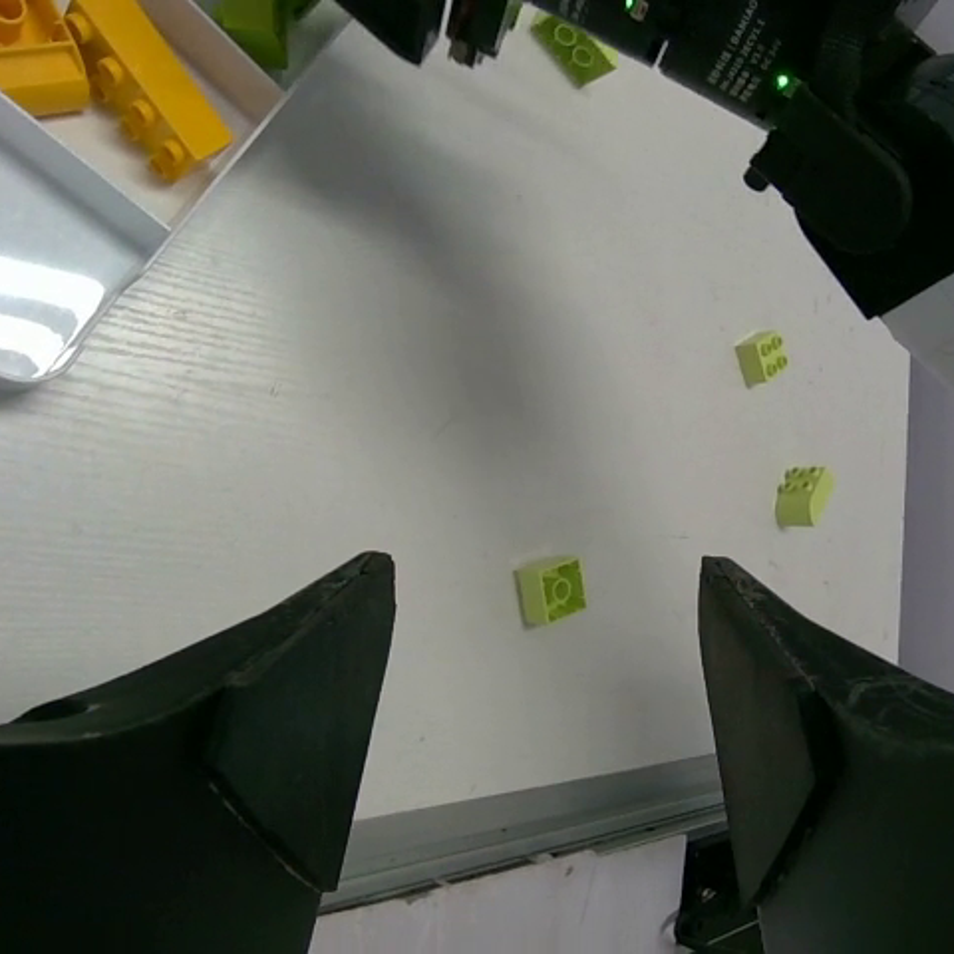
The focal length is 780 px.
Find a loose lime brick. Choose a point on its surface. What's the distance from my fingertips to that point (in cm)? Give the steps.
Where the fingertips would meet: pixel (543, 572), depth ≈ 14.9 cm
Loose lime brick: pixel (551, 589), depth ≈ 44.0 cm
Forward = object depth − fingertip depth = 44.0 − 14.9 = 29.1 cm
Right of the fingertips ≈ -0.6 cm
Down from the fingertips ≈ 4.2 cm
Distance = √(forward² + right² + down²) = √(29.1² + (-0.6)² + 4.2²) = 29.4 cm
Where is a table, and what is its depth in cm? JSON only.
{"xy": [350, 398], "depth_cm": 38.0}
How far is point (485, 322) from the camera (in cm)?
43.5
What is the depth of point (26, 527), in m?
0.290
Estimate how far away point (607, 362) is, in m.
0.500
